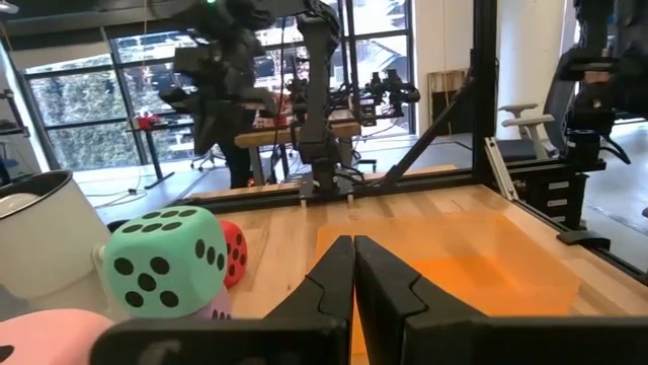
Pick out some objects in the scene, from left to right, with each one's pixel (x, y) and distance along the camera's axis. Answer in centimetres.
- white container: [47, 244], 32.2 cm
- pink dice: [64, 337], 15.9 cm
- teal dice: [166, 263], 26.7 cm
- red dice: [237, 248], 47.9 cm
- orange tray: [482, 259], 46.3 cm
- office chair: [529, 146], 201.2 cm

